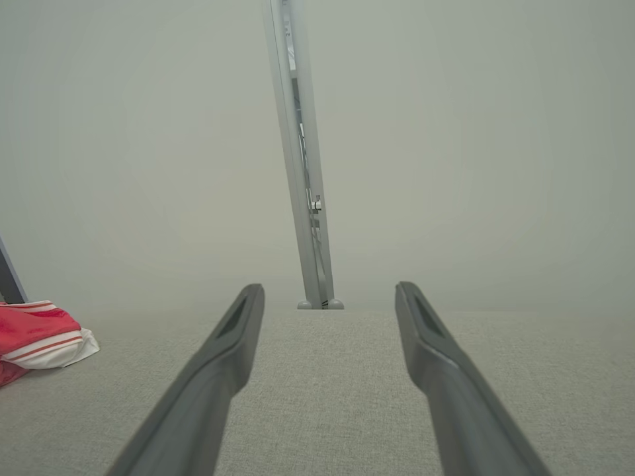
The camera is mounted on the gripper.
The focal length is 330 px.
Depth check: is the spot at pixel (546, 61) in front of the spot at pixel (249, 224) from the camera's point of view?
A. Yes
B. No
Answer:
A.
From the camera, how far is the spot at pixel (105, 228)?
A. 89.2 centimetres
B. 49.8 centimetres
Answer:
A.
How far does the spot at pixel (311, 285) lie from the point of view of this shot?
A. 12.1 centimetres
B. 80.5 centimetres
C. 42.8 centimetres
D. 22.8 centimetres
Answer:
B.
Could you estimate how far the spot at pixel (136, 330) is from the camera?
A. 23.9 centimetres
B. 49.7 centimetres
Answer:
B.
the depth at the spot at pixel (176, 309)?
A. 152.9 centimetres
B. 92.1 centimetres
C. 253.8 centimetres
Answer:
B.
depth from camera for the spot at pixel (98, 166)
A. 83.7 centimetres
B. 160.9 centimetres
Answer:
A.
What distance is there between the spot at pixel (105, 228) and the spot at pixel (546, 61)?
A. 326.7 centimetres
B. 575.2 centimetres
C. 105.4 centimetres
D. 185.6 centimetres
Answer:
C.
